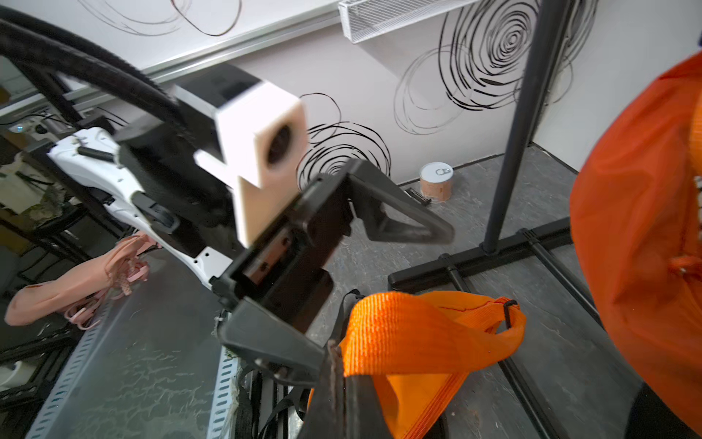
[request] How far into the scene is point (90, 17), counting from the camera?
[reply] The depth is 42.4 cm.
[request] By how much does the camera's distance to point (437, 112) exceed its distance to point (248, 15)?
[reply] 18.4 cm.
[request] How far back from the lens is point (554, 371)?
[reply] That's 34.8 cm.
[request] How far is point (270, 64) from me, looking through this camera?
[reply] Approximately 51.5 cm.
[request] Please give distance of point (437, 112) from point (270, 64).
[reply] Estimated: 42.3 cm.
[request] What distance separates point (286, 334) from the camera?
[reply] Looks like 11.2 cm.
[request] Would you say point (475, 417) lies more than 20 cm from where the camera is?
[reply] Yes.
